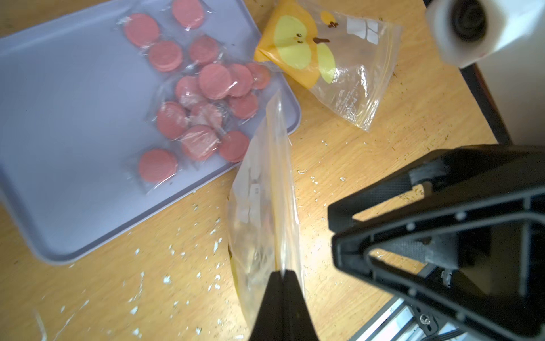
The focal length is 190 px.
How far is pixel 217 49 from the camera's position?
0.265 m

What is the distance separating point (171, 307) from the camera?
259 mm

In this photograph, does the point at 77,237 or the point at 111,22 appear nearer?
the point at 77,237

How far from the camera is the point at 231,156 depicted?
272 mm

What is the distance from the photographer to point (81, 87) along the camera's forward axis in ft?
0.822

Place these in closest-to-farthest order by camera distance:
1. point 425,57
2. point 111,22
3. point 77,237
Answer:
1. point 77,237
2. point 111,22
3. point 425,57

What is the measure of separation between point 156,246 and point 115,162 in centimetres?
11.8

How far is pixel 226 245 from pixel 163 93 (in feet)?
0.725

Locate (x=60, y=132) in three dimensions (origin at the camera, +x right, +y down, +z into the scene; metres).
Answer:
(-0.278, -0.048, 0.242)

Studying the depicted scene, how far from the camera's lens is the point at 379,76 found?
28.8 centimetres

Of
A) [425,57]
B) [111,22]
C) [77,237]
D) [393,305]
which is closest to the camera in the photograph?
[77,237]

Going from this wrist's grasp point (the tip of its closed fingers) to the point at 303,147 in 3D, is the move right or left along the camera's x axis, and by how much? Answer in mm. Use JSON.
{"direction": "right", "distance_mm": 40}

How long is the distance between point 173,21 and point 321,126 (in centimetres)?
26.6

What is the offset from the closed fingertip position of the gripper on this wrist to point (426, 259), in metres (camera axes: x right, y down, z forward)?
(0.088, -0.001, 0.020)

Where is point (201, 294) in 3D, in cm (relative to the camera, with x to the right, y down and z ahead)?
(-11.0, 16.0, 26.8)

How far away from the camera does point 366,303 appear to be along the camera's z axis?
31.6cm

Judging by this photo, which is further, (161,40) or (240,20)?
(240,20)

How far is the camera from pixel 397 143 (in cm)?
34.9

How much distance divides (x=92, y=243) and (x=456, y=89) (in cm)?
66.1

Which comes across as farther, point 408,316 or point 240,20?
point 408,316

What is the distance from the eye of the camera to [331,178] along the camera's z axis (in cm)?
31.8

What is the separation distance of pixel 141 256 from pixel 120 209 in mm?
64

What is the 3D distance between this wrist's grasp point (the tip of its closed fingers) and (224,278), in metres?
0.218

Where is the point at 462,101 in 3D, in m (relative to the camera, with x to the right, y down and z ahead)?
(0.373, -0.136, 0.388)

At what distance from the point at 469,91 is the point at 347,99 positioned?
312 millimetres

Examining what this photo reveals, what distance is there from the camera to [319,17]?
29.1cm

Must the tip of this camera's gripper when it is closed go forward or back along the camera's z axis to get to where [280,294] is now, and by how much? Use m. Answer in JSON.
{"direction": "back", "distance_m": 0.017}
